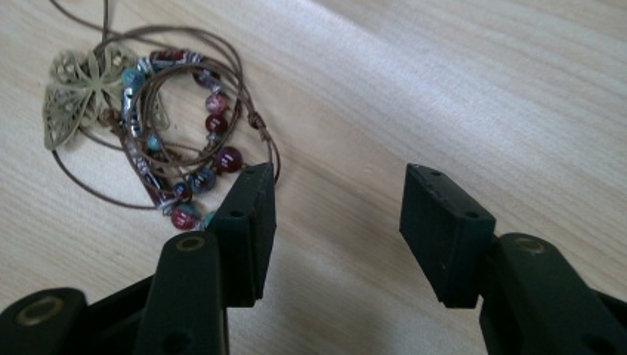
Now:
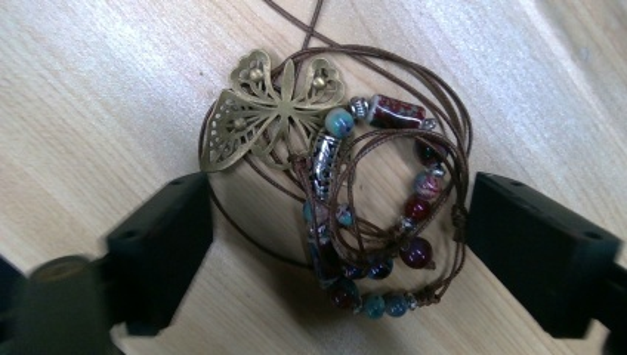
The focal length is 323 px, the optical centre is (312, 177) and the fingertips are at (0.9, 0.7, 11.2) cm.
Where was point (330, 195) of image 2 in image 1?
[141, 132]
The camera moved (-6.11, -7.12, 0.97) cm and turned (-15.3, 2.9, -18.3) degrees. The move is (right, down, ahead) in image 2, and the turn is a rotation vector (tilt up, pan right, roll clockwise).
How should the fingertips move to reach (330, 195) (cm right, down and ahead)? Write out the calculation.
Match in image 1: (141, 132)
Lens distortion: small
Corrected for the turn = (141, 132) rotated by (15.3, -2.9, 18.3) degrees = (141, -27)
Shift in y = -27 - 195 = -222 px
Pixels from centre = -27 - 177 = -204 px
Depth = (focal length * move down - pixels from centre * move ahead) / shift = (323 * (-7.12) - (-204) * 0.97) / (-222) = (-2299.76 - (-197.88)) / (-222) = -2101.88 / (-222) = 9.5 cm
Right of the camera = (x - centre x) * depth / focal length = (330 - 312) * 9.5 / 323 = 0.5 cm
Down from the camera = (y - centre y) * depth / focal length = (195 - 177) * 9.5 / 323 = 0.5 cm
Offset = (right, down, depth) - fingertips = (0.5, 0.5, 9.5) - (0.9, 0.7, 11.2) = (-0.4, -0.2, -1.7) cm
Between the fingers? yes
